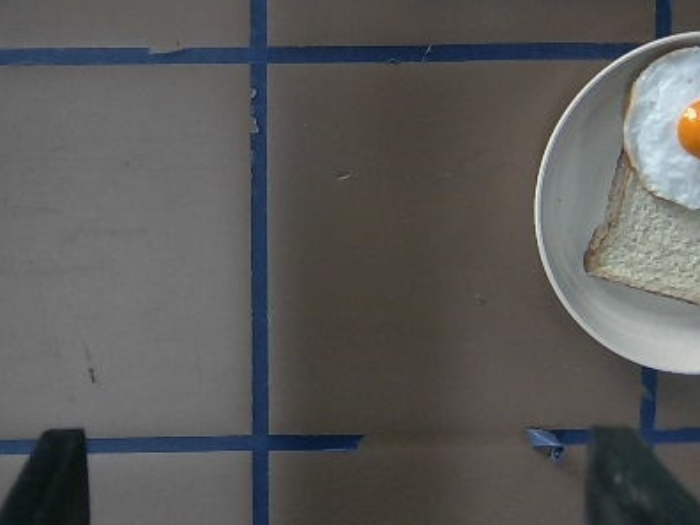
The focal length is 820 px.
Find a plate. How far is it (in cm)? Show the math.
Location: (653, 329)
Edge pixels: (680, 36), (680, 372)
Apparent size = 372 − 36 = 336 px
Real size ≈ 19.4 cm
Depth = focal length × real size ÷ apparent size = 820 × 19.4 ÷ 336 = 47.3 cm
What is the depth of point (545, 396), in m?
0.503
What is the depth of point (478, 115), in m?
0.488
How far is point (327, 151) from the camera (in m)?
0.489
